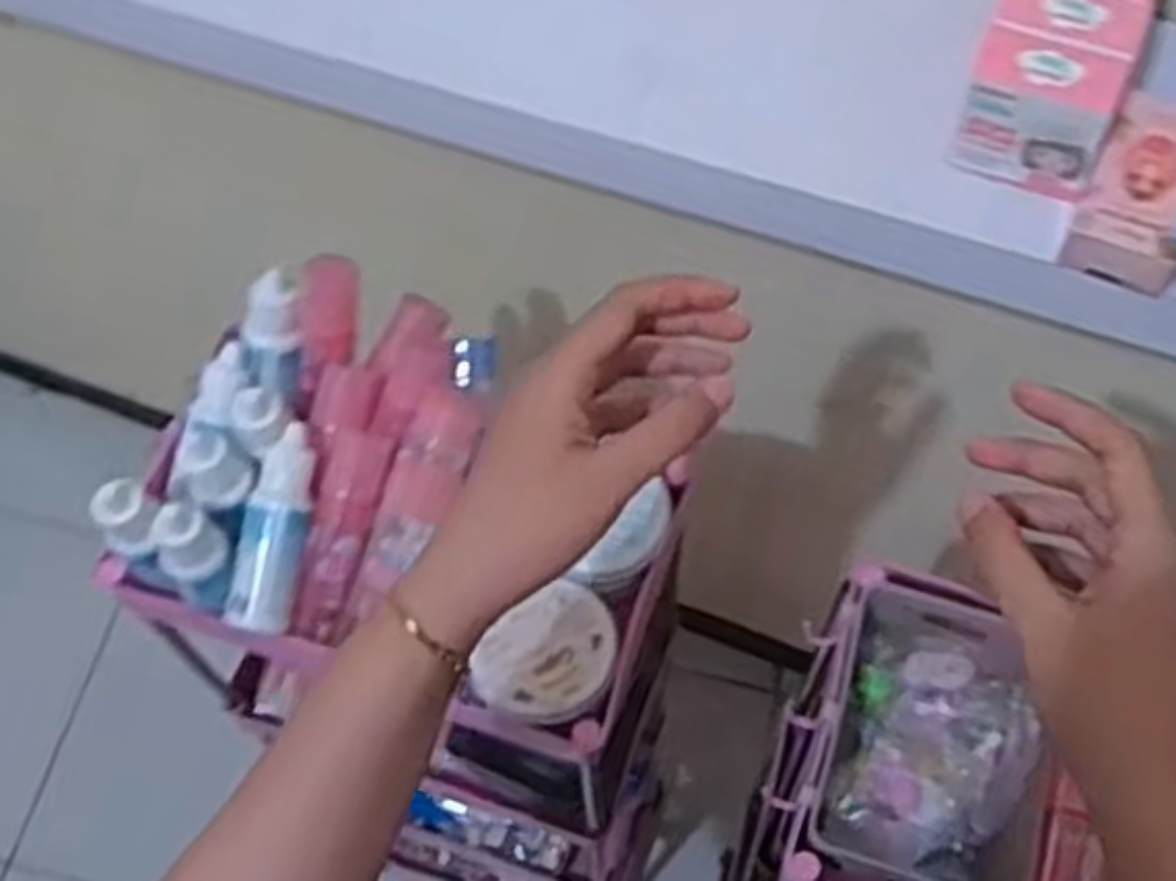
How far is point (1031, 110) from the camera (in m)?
0.571
